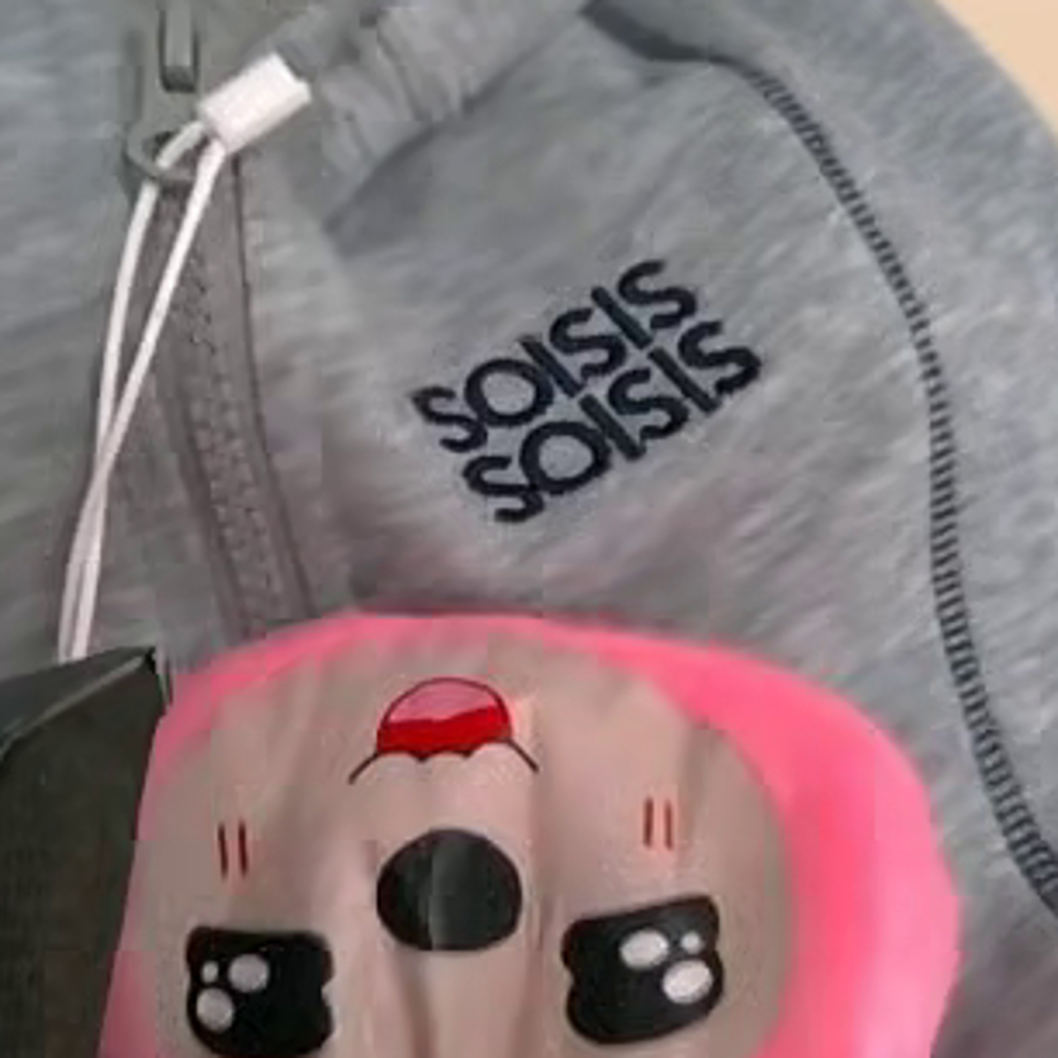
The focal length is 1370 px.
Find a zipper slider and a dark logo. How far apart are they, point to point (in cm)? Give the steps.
Zipper slider: at (167, 81), depth: about 14.7 cm
Dark logo: at (575, 406), depth: about 15.4 cm
Offset in the image plane: about 5.6 cm
Depth offset = 15.4 - 14.7 = 0.7 cm
Total distance = sqrt(offset in the image plane^2 + depth offset^2) = sqrt(5.6^2 + 0.7^2) = 5.6 cm
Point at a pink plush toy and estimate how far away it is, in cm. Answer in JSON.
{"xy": [537, 952], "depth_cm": 10.7}
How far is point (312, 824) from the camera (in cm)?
11.2
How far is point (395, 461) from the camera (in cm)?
14.4
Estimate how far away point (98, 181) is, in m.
0.145
